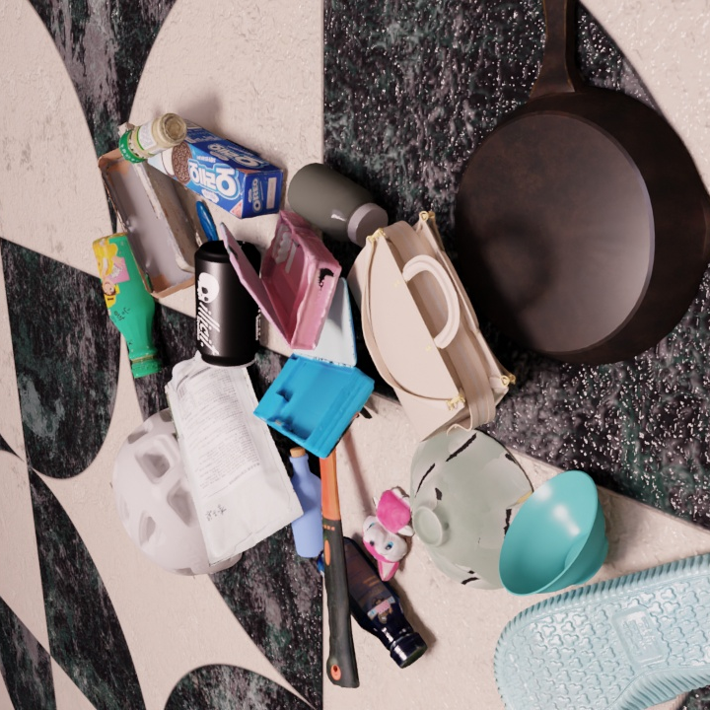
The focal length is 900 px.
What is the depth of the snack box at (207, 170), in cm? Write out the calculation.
Edge pixels: (165, 149), (277, 212)
Actual span ≈ 15.5 cm
Span in pixels = √((277 - 165)² + (212 - 149)²) = 129 px
Distance from the camera = focal length · actual span / span in pixels = 900 · 15.5 / 129 = 108.1 cm
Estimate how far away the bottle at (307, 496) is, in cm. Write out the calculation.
Edge pixels: (303, 449), (305, 559)
Actual span ≈ 13.3 cm
Span in pixels = √((305 - 303)² + (559 - 449)²) = 110 px
Distance from the camera = focal length · actual span / span in pixels = 900 · 13.3 / 110 = 108.8 cm
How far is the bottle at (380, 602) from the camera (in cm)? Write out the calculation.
Edge pixels: (343, 539), (422, 655)
Actual span ≈ 16.0 cm
Span in pixels = √((422 - 343)² + (655 - 539)²) = 140 px
Distance from the camera = focal length · actual span / span in pixels = 900 · 16.0 / 140 = 102.9 cm
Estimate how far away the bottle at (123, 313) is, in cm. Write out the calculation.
Edge pixels: (109, 235), (152, 373)
Actual span ≈ 21.4 cm
Span in pixels = √((152 - 109)² + (373 - 235)²) = 145 px
Distance from the camera = focal length · actual span / span in pixels = 900 · 21.4 / 145 = 132.8 cm
